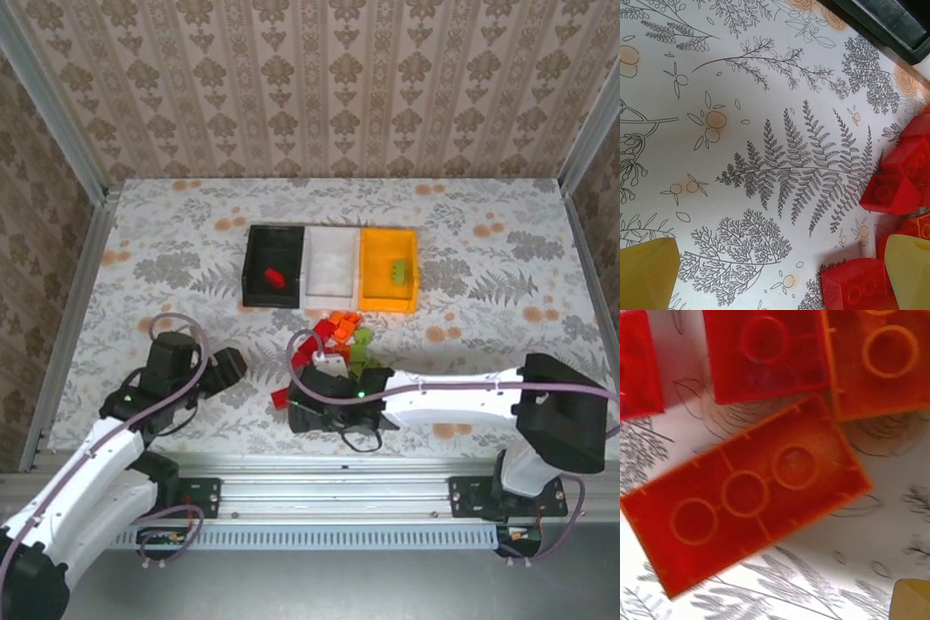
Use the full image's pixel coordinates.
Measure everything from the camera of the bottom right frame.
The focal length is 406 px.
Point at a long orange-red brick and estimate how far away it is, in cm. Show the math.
Location: (741, 498)
Edges: (644, 549), (845, 439)
Apparent span = √((845 - 644)² + (549 - 439)²) = 229 px
Actual span ≈ 6.3 cm
Depth = focal length · actual span / apparent span = 406 · 6.3 / 229 = 11.2 cm
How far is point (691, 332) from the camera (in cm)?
13.9
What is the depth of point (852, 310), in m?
0.107
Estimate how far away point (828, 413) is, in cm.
11.3
